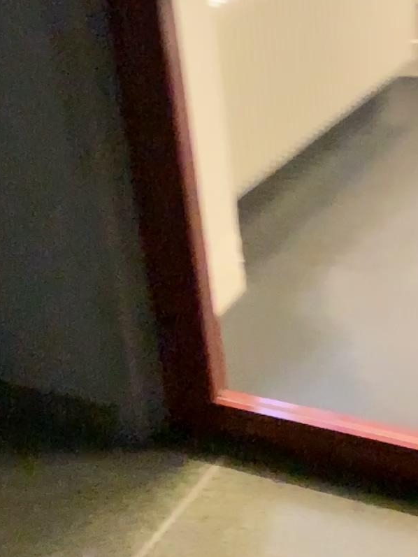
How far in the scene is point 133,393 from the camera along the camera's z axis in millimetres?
2470

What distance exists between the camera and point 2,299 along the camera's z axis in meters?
2.54

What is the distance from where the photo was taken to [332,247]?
3.28 meters

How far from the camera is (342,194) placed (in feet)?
11.9

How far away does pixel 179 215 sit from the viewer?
226 centimetres

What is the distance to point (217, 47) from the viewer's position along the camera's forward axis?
330 cm

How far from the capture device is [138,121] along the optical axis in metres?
2.16

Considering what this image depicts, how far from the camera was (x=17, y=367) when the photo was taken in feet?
8.55

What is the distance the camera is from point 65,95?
2159 mm
